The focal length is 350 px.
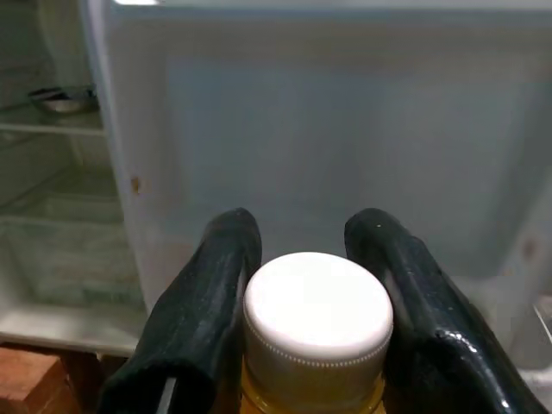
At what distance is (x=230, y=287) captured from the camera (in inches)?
2.55

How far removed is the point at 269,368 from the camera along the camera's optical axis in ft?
0.20

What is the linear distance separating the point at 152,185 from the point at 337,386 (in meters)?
0.32

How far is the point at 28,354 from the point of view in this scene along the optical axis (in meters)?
0.73

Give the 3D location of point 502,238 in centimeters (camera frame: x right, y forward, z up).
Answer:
(18.1, 27.8, -2.9)

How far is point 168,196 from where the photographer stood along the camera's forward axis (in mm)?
347

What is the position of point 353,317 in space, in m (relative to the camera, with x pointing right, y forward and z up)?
(0.014, 0.063, -0.021)

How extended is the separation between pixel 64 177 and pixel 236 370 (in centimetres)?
97.2

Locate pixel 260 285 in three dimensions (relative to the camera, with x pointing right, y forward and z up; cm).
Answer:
(-0.3, 7.0, -1.7)

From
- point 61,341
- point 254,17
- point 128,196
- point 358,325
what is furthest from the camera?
point 61,341

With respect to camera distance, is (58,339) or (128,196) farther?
(58,339)

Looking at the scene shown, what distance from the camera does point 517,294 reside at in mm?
272

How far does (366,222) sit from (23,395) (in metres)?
0.84

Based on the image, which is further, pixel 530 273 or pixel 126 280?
pixel 126 280

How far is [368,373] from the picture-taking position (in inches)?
2.42

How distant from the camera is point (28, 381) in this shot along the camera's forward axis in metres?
0.67

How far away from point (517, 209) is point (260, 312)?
27.1 cm

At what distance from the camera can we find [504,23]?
20.1cm

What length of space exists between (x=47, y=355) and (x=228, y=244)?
0.86m

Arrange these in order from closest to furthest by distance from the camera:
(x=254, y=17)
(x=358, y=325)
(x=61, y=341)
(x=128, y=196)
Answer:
1. (x=358, y=325)
2. (x=254, y=17)
3. (x=128, y=196)
4. (x=61, y=341)

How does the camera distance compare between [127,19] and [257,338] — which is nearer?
[257,338]

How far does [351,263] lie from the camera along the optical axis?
7.6 cm

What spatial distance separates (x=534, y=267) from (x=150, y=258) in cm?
35.1
